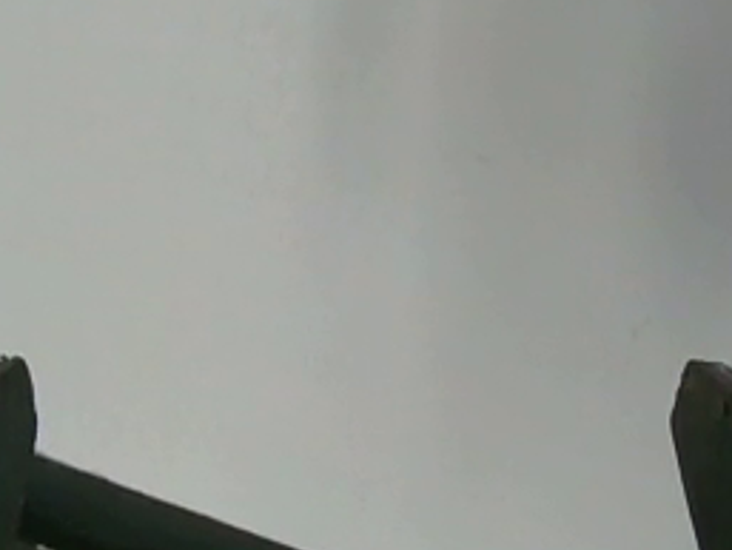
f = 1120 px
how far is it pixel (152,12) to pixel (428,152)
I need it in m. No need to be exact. About 0.12 m
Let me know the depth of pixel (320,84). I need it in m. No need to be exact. About 0.39 m
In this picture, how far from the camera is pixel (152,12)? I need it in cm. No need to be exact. About 42 cm
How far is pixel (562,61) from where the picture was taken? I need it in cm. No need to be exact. About 35 cm
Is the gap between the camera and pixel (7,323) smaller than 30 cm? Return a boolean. False
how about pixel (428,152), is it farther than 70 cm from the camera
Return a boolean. False
